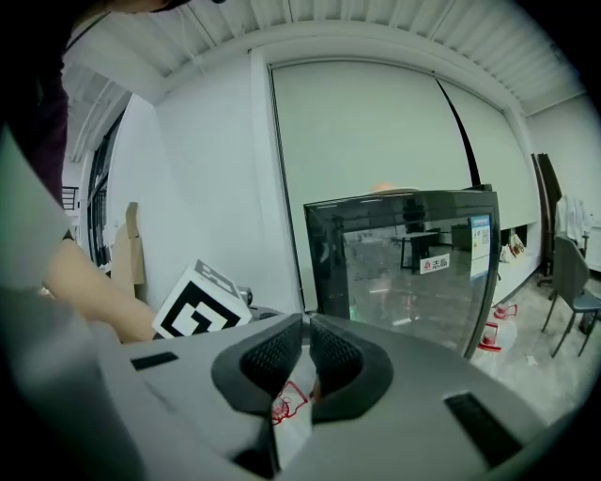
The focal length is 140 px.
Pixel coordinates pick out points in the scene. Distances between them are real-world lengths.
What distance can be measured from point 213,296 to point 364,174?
1.006 m

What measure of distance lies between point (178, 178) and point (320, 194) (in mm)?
879

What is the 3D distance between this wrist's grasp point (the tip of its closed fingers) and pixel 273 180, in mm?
709

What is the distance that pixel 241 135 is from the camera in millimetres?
697

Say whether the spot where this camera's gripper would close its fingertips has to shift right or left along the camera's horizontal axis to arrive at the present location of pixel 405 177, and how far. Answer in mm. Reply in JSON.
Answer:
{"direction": "right", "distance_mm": 721}

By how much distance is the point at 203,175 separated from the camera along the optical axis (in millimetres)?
658

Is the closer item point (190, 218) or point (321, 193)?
point (190, 218)

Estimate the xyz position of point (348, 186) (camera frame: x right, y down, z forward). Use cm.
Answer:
(29.0, -36.7, 85.0)

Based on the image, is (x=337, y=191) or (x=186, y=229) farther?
(x=337, y=191)

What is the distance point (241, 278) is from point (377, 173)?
107.4 cm

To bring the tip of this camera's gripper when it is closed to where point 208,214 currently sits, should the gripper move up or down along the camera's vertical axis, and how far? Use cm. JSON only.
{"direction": "up", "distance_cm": 20.8}

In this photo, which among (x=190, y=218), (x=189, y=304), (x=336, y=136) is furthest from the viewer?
(x=336, y=136)

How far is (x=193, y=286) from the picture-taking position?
0.098m

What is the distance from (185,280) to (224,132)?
0.994 m

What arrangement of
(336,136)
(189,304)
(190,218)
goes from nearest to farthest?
1. (189,304)
2. (190,218)
3. (336,136)

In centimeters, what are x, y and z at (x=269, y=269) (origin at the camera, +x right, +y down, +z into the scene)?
(-18.5, 14.0, 76.7)

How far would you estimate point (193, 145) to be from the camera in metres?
0.634

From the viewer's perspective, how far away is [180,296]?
0.092 meters

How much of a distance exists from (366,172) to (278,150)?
59.6cm

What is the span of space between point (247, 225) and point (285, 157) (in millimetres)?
515

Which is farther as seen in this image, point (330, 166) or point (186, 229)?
point (330, 166)

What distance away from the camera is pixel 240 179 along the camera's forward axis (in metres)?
0.723

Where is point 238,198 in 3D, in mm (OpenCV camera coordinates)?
(-360, -249, 723)

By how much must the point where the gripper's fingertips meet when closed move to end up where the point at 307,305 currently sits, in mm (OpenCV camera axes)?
(35, 375, 829)

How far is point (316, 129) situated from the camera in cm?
81.1

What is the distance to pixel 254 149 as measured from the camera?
2.262ft

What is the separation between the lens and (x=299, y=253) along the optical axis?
2.945ft
